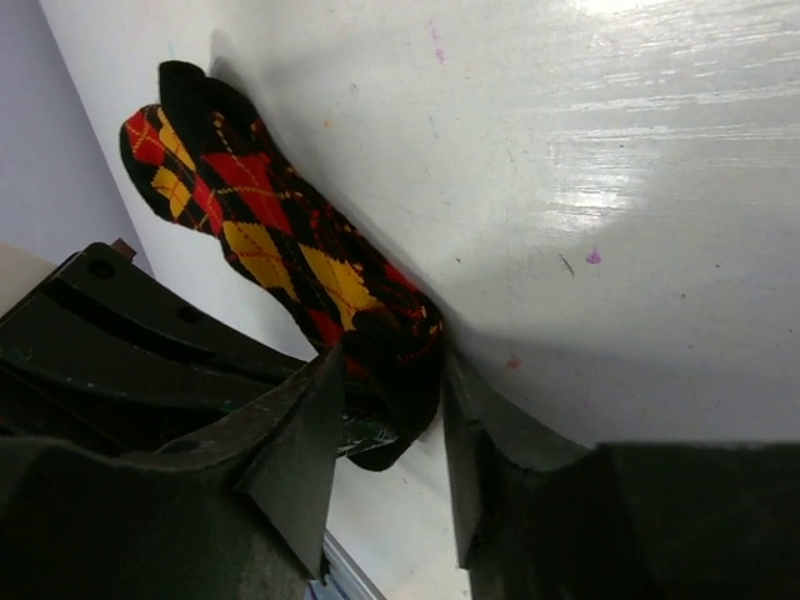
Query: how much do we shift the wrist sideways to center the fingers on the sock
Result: 0.07 m left
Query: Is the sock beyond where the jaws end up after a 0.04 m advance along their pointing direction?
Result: Yes
